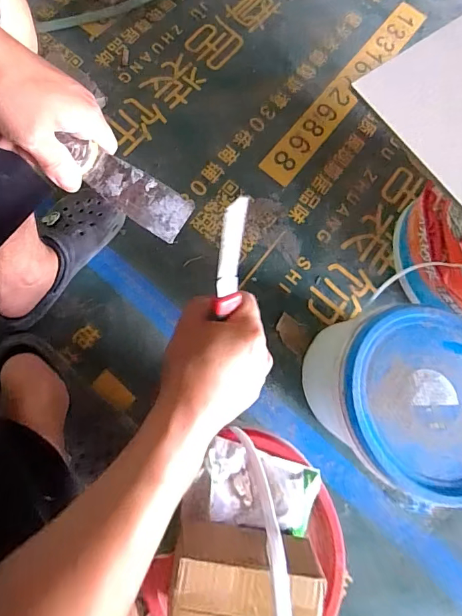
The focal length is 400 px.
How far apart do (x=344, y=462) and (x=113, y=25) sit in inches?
34.97

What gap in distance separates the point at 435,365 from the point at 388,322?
0.227 ft

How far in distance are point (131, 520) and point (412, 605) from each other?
0.578m

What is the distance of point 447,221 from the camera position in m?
0.613

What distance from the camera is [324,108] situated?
2.474 feet

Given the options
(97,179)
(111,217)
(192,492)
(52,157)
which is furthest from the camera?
(111,217)

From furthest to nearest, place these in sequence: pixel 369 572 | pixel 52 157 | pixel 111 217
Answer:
pixel 369 572 > pixel 111 217 > pixel 52 157

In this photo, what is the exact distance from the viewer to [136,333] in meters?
0.674

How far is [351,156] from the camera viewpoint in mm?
757

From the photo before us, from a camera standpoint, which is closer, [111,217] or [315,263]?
[111,217]

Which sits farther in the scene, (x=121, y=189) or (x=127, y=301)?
(x=127, y=301)

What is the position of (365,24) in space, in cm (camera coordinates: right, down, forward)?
(30.0, -62.8, 78.5)

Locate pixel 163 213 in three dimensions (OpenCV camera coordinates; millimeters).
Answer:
(-57, -84, 322)

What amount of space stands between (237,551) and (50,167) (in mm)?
381

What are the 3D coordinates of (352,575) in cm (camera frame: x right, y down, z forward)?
(15.7, 33.5, 71.8)

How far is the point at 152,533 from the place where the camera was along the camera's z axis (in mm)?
319

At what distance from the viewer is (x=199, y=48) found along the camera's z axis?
2.366ft

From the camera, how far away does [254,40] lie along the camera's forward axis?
743 mm

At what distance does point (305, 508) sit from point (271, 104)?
63.9 cm

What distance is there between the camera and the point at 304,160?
0.745 m

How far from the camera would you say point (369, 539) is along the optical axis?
726 millimetres

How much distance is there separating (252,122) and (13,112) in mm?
586

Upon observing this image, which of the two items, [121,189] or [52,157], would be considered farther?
[121,189]
